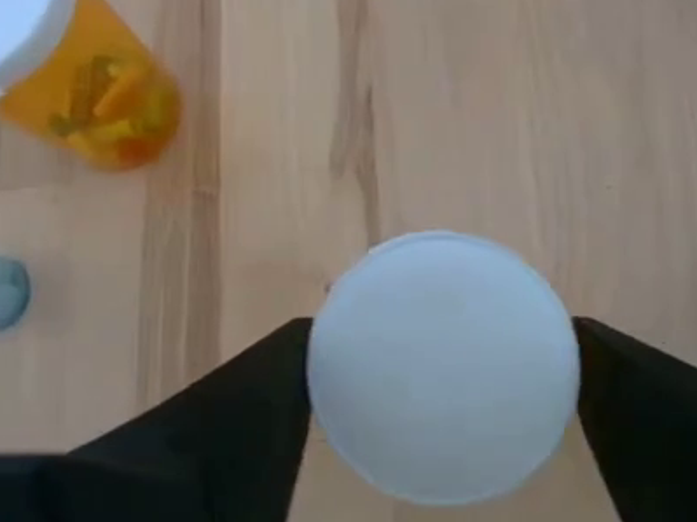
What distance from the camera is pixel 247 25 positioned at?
0.179 metres

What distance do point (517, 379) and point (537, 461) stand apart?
0.043 ft

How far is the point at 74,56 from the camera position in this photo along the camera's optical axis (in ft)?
0.415

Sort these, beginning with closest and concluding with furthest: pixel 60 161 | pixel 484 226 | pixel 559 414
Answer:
pixel 559 414 → pixel 484 226 → pixel 60 161

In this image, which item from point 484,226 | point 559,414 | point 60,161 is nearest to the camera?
point 559,414

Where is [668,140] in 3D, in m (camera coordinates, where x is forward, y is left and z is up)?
(0.155, -0.092, 0.035)

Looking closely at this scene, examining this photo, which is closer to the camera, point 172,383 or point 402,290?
point 402,290

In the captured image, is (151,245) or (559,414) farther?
(151,245)

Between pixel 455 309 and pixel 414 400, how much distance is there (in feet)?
0.052

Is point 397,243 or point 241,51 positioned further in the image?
point 241,51

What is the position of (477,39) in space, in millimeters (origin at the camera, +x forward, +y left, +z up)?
(167, -40, 68)

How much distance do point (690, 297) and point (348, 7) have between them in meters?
0.132

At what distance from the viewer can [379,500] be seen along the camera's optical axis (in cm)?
15.3

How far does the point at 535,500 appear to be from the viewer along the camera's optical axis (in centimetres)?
14.7

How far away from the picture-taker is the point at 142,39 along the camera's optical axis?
0.599 ft

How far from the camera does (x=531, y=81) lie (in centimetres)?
16.3

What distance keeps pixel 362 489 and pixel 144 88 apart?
4.92 inches

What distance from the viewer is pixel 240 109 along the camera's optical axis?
6.88 inches

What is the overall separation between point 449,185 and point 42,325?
127 millimetres

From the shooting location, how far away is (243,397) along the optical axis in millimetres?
73

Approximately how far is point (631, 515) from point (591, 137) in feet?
0.361

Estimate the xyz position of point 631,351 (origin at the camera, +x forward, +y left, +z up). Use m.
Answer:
(0.085, -0.044, -0.014)

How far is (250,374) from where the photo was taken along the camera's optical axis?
8.0 centimetres
